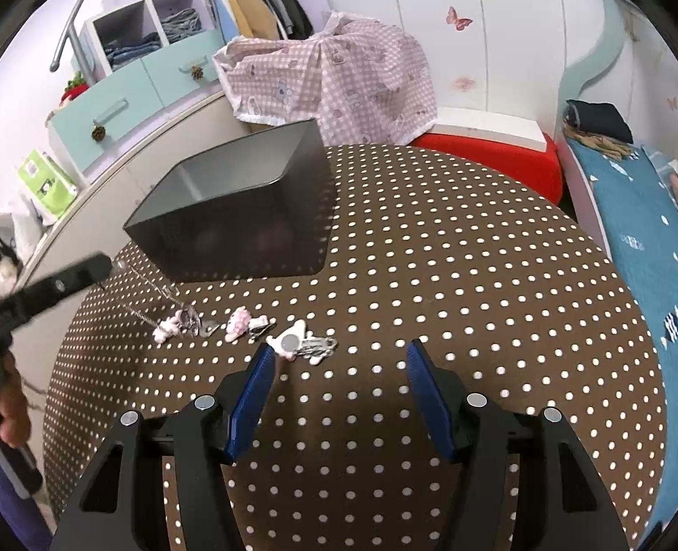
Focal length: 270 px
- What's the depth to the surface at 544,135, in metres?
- About 0.921 metres from the camera.
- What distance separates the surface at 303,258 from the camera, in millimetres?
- About 163 millimetres from the camera.
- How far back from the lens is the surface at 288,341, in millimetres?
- Roughly 138 millimetres.
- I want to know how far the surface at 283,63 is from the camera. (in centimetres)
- Somewhere near 62.5 centimetres.
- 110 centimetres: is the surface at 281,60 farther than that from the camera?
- No
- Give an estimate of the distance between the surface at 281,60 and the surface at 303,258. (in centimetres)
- Close to 80.5 centimetres.
